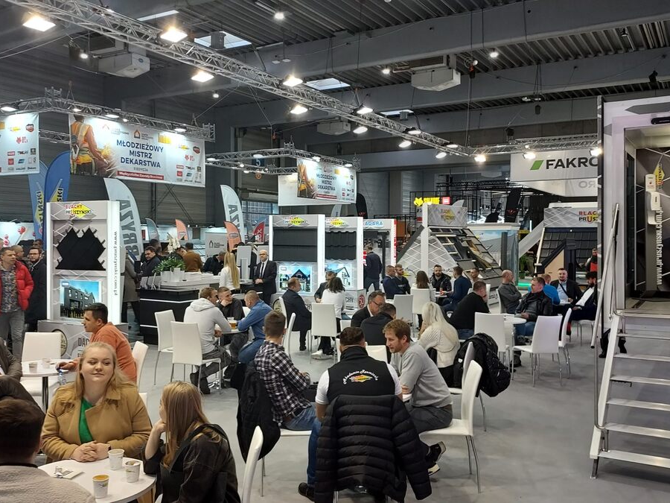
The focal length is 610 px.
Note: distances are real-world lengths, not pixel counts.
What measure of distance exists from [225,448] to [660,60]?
12750mm

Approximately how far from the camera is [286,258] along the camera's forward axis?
11341 mm

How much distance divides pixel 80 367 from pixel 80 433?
12.7 inches

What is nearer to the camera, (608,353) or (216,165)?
(608,353)

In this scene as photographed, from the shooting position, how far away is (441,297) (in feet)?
34.7

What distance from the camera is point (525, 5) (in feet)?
30.9

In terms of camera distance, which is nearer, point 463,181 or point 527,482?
point 527,482

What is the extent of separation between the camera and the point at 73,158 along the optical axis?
32.8 ft

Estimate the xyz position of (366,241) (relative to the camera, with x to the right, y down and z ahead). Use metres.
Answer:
(1.03, -0.32, 19.86)

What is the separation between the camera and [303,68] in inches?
477

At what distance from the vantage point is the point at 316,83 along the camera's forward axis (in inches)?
626

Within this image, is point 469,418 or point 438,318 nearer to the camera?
point 469,418

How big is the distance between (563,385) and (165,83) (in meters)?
11.9

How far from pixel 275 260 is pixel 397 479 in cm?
844

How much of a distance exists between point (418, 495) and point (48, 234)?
5.84 m

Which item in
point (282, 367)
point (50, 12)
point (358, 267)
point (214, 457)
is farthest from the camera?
point (358, 267)

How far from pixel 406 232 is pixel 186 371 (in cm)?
1793

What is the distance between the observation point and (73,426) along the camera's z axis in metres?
2.89

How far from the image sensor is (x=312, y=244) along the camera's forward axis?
11086 mm

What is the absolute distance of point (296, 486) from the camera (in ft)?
13.3

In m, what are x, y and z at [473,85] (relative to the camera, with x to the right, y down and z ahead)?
(3.30, -3.98, 14.62)

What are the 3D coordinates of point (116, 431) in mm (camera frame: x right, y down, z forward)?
(-1077, 887, 2942)

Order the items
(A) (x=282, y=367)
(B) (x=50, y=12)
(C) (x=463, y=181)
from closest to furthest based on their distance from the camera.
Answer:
(A) (x=282, y=367) < (B) (x=50, y=12) < (C) (x=463, y=181)
